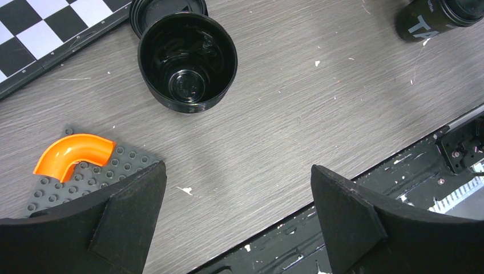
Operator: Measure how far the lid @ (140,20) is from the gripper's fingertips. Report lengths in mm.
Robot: 249 mm.
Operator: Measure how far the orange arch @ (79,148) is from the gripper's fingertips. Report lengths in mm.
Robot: 233 mm.
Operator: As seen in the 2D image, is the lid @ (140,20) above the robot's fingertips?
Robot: Yes.
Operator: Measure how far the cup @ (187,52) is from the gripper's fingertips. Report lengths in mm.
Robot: 185 mm.
